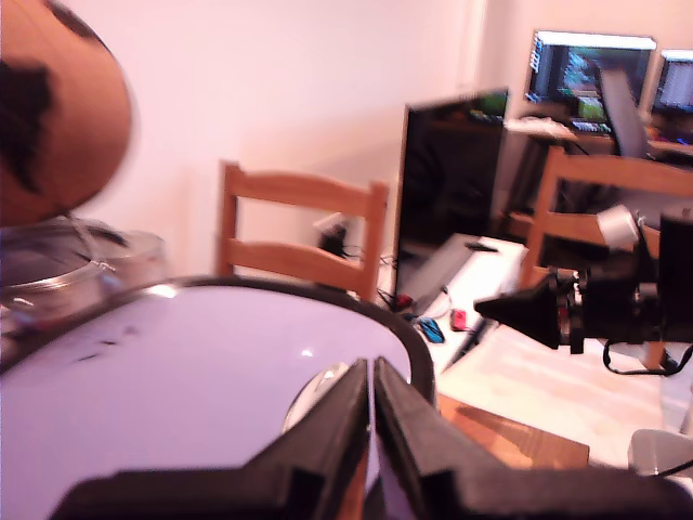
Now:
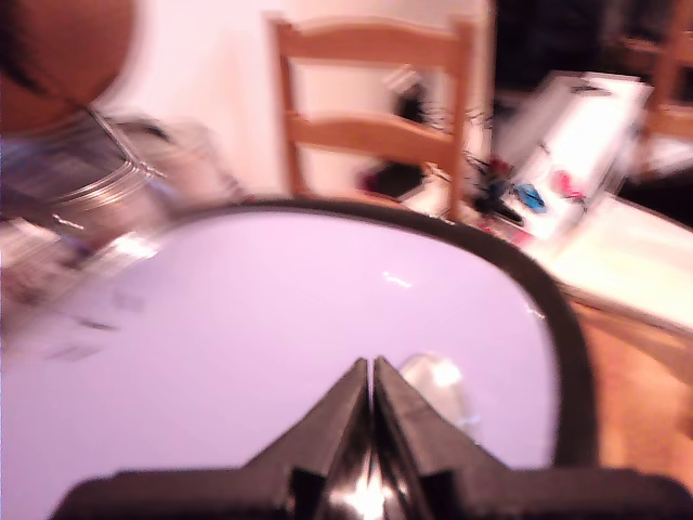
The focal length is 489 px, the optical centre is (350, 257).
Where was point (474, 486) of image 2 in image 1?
on the gripper
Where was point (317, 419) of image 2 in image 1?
on the gripper
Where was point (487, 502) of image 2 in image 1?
on the gripper
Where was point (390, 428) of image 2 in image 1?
on the gripper
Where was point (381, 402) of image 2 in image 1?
on the gripper
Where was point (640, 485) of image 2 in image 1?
on the gripper
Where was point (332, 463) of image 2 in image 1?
on the gripper
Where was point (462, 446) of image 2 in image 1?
on the gripper
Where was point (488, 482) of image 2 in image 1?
on the gripper
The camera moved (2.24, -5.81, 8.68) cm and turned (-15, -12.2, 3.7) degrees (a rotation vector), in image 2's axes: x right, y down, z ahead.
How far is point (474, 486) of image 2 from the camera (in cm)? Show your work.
In image 1: it moves with the camera, so can't triangulate
Estimated depth ≈ 5.4 cm
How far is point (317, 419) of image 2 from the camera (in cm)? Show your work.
In image 1: it moves with the camera, so can't triangulate
Estimated depth ≈ 9.6 cm
